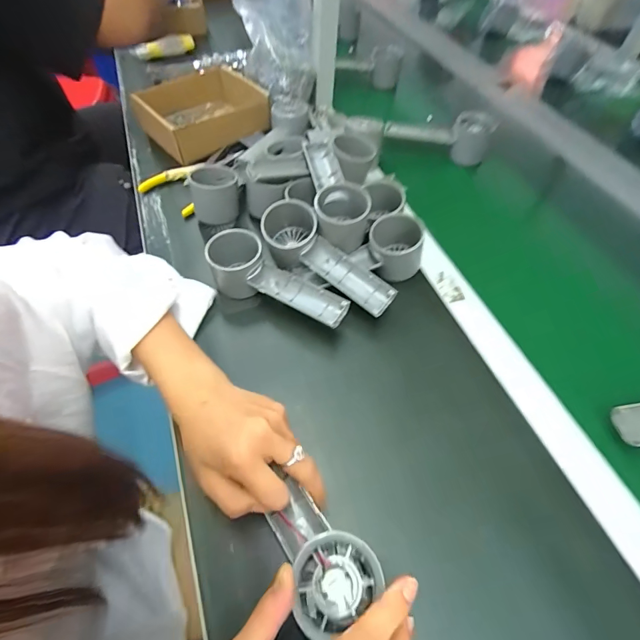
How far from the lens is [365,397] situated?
38.4cm

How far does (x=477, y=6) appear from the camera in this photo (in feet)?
3.722

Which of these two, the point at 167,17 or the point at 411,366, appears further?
the point at 167,17

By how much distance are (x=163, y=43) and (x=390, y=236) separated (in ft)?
2.263

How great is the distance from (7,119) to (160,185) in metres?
0.311

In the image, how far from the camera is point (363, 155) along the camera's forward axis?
0.459 metres

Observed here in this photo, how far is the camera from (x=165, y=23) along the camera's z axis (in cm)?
78.0

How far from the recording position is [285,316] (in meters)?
0.403

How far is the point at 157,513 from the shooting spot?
433 mm

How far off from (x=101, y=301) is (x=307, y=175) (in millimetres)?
267

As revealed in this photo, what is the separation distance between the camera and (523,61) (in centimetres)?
96.5

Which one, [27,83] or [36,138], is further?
[36,138]

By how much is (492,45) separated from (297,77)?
0.649 metres

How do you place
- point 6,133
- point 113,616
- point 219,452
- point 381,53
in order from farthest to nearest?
point 381,53, point 6,133, point 113,616, point 219,452

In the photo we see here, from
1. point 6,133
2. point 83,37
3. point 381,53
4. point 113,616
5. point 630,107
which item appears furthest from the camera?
point 630,107

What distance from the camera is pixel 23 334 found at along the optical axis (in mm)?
264

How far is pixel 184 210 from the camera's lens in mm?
480

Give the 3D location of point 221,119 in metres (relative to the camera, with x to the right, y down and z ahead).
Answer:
(-0.145, -0.295, 0.554)

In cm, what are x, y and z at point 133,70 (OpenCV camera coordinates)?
(-37.6, -50.2, 75.6)

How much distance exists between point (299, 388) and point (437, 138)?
0.437m

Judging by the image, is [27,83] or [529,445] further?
[27,83]

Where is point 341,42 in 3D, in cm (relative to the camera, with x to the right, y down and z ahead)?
(4.8, -63.9, 86.6)

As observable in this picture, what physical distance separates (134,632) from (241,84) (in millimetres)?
716
